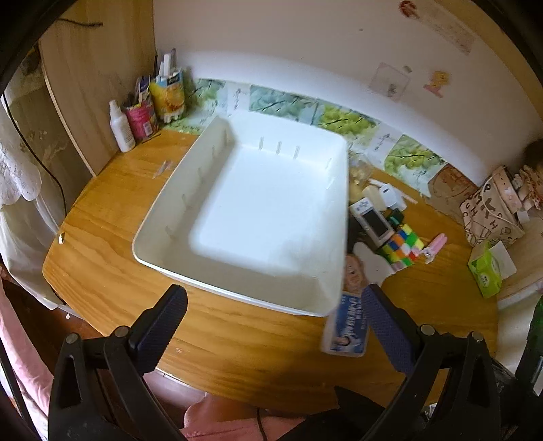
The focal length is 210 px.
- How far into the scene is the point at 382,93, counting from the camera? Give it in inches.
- 12.8 inches
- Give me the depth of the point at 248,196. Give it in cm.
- 36.1 centimetres
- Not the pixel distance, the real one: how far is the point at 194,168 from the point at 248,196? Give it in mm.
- 106 millimetres
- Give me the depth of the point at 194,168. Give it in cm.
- 32.4 centimetres
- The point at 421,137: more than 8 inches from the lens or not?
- yes
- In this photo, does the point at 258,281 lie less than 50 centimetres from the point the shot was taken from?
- yes
